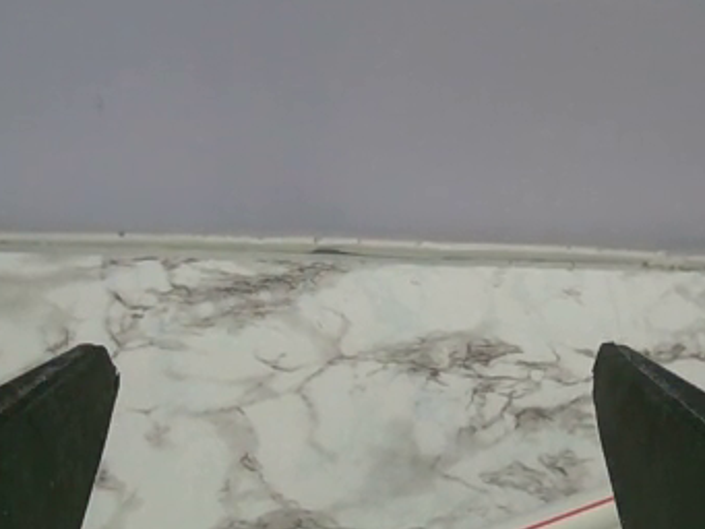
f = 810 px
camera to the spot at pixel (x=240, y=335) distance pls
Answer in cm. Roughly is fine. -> roughly 56 centimetres
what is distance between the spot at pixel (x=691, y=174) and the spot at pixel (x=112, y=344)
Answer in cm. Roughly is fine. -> roughly 41 centimetres
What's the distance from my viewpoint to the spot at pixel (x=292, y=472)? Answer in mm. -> roughly 508 millimetres
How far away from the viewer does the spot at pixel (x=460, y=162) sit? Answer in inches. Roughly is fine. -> roughly 21 inches
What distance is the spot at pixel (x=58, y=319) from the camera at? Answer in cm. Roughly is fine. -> roughly 56 centimetres
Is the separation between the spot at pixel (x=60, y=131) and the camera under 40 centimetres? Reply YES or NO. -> NO
